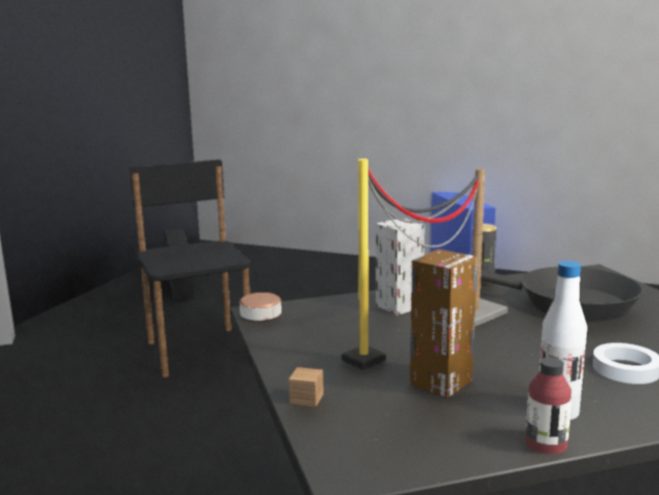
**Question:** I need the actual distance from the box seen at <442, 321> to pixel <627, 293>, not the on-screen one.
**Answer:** about 614 mm

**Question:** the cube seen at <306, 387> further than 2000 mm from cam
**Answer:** no

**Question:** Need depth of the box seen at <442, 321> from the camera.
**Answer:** about 1076 mm

